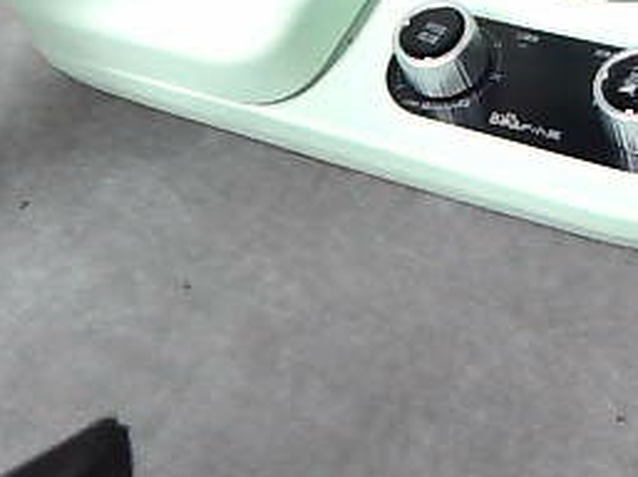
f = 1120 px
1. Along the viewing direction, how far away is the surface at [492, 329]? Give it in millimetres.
430 mm
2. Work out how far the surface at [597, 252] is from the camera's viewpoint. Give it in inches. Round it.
17 in
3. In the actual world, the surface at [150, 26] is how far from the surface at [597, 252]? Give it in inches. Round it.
8 in
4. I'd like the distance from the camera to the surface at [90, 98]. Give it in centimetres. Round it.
58 cm
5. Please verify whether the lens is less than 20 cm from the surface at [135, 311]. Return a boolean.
False
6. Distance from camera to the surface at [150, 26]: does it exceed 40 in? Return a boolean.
False
